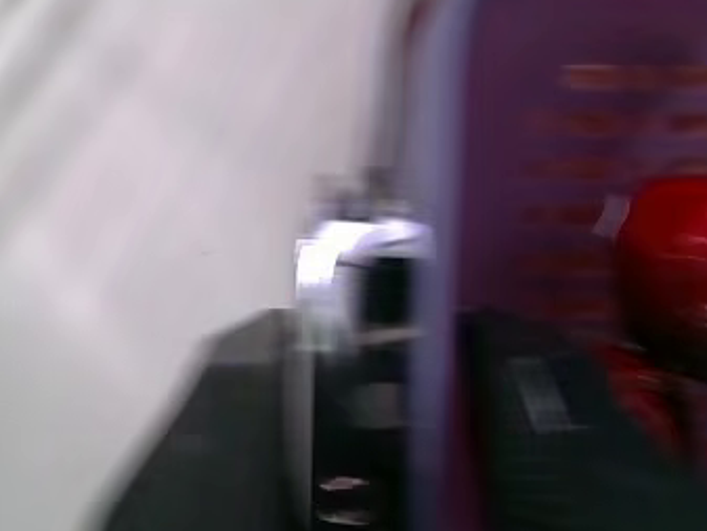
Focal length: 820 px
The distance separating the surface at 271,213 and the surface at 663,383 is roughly 0.075 meters.
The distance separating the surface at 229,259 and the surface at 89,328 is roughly 0.030 meters.
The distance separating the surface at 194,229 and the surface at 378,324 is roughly 0.085 meters.
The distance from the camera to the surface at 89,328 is 0.155 meters.
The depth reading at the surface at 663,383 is 0.120 meters.
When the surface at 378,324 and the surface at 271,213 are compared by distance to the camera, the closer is the surface at 378,324.
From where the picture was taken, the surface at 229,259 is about 0.156 meters away.
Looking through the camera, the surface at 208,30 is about 0.154 meters away.
